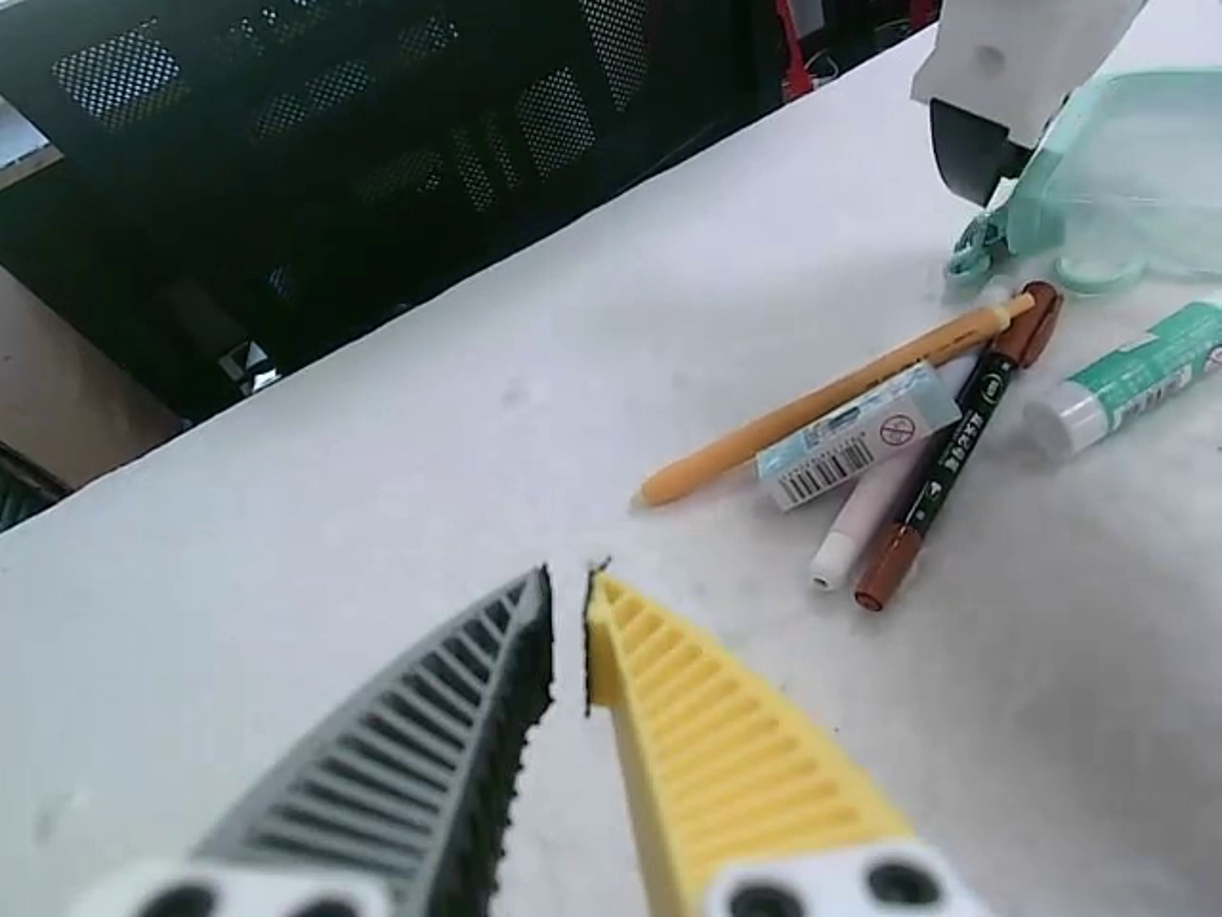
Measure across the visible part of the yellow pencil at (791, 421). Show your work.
True size ≈ 14.3 cm
Edge pixels: (633, 504), (1029, 297)
Apparent size = √((1029 − 633)² + (504 − 297)²) = 447 px
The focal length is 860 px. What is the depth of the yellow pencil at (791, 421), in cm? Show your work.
Distance from the camera = focal length × true size / apparent size = 860 × 14.3 / 447 = 27.5 cm
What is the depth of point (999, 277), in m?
0.314
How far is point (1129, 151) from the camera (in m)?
0.331
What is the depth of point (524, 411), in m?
0.358
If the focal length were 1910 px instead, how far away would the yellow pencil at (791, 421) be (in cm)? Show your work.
Distance from the camera = focal length × true size / apparent size = 1910 × 14.3 / 447 = 61.1 cm
